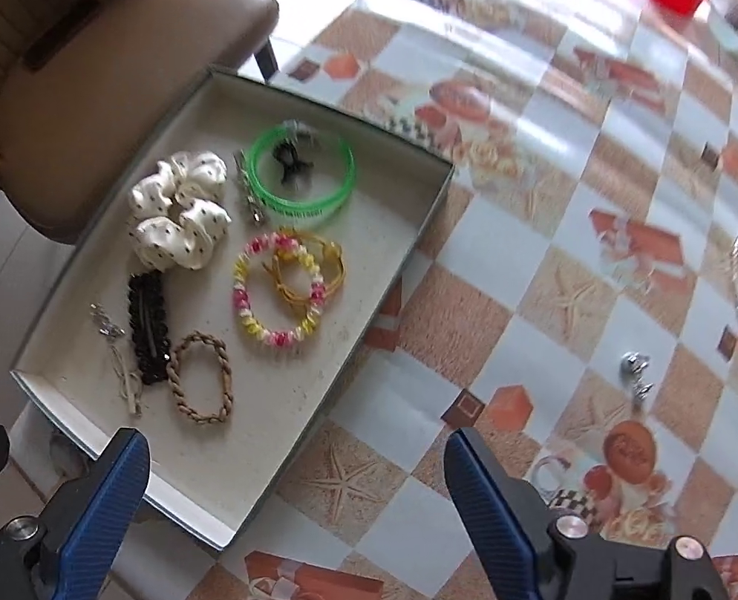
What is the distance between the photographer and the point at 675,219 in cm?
32.7

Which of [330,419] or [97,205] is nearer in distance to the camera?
[330,419]

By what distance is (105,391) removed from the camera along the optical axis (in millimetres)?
289

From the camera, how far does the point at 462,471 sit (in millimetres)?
113

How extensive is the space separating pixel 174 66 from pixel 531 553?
2.128 feet

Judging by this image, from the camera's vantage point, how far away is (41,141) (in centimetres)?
49.9

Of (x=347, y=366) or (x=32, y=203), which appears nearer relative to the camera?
(x=347, y=366)

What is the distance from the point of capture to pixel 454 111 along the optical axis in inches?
13.79

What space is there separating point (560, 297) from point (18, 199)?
2.156 feet

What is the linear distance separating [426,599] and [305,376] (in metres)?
0.176

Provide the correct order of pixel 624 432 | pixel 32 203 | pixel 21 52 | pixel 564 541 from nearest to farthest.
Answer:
pixel 564 541, pixel 624 432, pixel 32 203, pixel 21 52

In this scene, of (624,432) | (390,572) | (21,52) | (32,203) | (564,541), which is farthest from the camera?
(21,52)

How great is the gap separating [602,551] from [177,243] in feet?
0.925

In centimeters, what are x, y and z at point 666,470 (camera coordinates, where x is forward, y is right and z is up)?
(27.7, 23.3, -12.3)

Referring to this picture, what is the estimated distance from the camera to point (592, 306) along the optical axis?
12.16 inches

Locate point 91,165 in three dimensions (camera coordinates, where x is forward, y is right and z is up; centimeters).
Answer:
(48.3, -34.3, 17.6)

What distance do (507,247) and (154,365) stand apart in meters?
0.265

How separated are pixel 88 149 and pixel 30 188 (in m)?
0.105

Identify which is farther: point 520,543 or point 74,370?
point 74,370

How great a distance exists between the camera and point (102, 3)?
0.570m

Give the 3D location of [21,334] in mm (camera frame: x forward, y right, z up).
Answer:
(879, -843, -79)

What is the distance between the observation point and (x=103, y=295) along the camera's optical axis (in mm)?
307

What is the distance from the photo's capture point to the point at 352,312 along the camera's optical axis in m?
0.305
